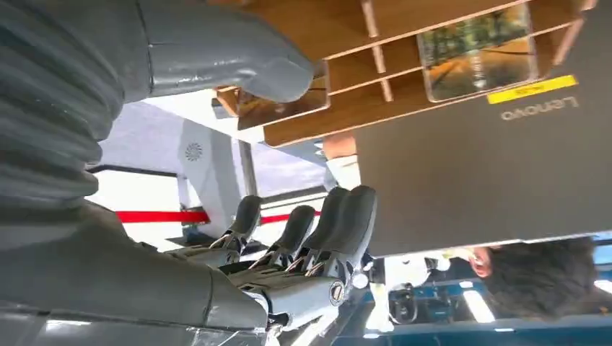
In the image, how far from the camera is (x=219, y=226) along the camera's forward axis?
4.694 feet

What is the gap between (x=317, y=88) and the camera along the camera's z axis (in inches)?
6.18

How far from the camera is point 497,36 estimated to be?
0.169 m

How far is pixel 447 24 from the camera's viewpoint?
0.578 ft

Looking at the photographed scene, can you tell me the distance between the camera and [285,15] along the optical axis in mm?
183

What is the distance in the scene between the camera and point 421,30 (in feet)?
0.532

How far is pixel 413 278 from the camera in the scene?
1.931m

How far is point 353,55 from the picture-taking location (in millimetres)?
200
